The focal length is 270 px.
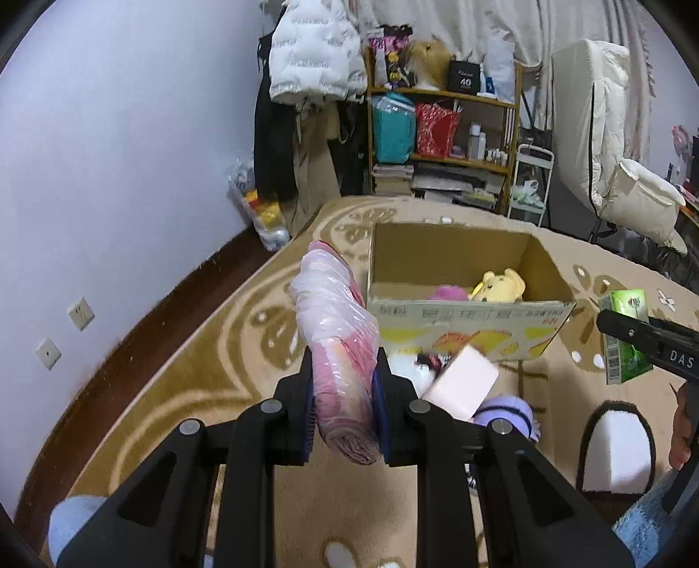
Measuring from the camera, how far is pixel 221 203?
1.133 meters

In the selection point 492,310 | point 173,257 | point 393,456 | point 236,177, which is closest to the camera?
point 393,456

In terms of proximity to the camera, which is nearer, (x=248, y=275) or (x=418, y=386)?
(x=418, y=386)

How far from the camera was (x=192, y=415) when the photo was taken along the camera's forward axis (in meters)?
0.253

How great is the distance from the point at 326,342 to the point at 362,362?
16 millimetres

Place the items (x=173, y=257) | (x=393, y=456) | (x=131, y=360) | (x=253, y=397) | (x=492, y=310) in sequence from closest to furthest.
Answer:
(x=393, y=456)
(x=492, y=310)
(x=253, y=397)
(x=131, y=360)
(x=173, y=257)

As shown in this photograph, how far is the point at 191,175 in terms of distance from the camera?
928 millimetres

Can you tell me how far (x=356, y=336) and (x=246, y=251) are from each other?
1.374 meters

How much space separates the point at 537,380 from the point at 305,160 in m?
1.187

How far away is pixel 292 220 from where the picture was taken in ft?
4.174

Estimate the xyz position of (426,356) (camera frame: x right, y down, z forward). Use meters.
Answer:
(0.086, 0.080, 0.285)

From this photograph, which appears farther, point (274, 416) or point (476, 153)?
point (476, 153)

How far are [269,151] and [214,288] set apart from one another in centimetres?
67.7

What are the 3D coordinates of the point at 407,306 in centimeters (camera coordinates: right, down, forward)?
(5.2, 2.0, 24.0)

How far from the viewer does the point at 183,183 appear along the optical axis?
0.903m

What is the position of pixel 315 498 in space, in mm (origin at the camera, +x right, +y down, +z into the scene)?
(-29, 195, 187)

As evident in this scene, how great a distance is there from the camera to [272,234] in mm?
1283

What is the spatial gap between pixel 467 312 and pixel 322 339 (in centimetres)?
18.2

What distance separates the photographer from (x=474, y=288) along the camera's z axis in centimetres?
40.2

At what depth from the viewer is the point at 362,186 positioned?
1310 millimetres

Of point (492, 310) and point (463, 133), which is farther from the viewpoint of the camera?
point (463, 133)

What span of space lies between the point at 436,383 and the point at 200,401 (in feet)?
0.885

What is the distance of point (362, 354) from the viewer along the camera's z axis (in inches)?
4.16
